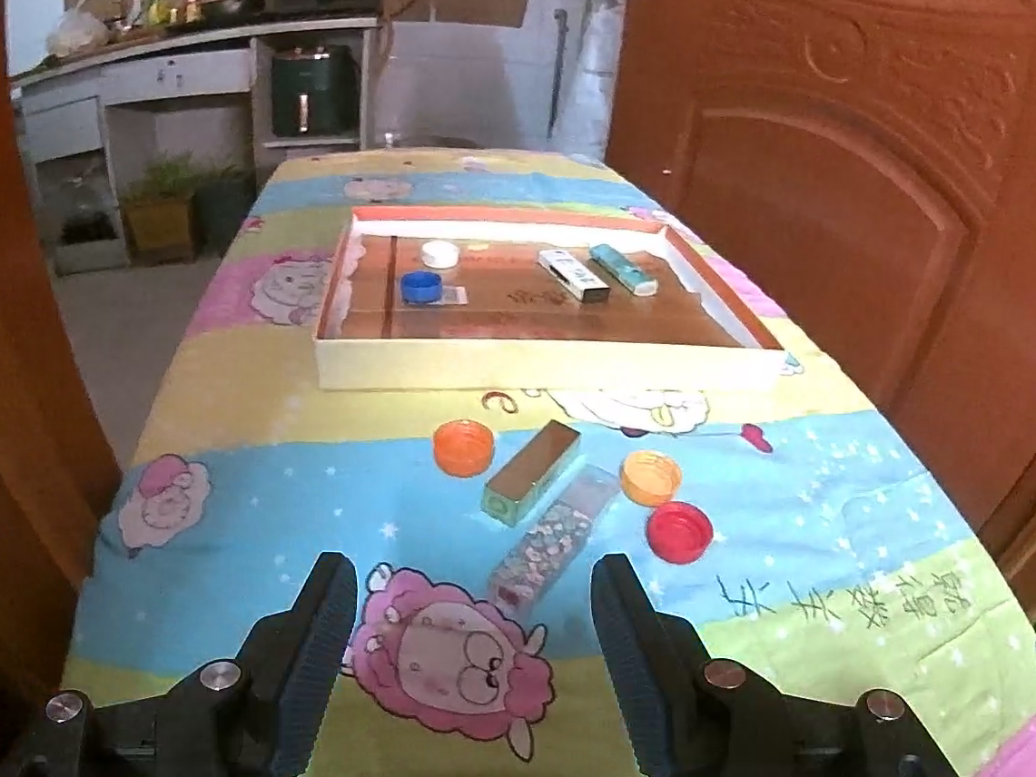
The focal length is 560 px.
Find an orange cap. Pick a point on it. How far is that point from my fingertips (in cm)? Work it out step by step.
Where the fingertips would meet: pixel (478, 565), depth ≈ 13.1 cm
Orange cap: pixel (459, 443), depth ≈ 27.8 cm
Forward = object depth − fingertip depth = 27.8 − 13.1 = 14.7 cm
Right of the fingertips ≈ -0.9 cm
Down from the fingertips ≈ -2.3 cm
Straight-line distance = √(forward² + right² + down²) = √(14.7² + (-0.9)² + (-2.3)²) = 14.9 cm
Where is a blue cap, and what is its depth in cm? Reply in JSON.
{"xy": [419, 288], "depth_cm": 39.2}
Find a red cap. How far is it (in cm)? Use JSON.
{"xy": [676, 529], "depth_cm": 25.2}
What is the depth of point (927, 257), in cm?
46.8
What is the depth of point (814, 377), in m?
0.377
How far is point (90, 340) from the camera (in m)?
1.286
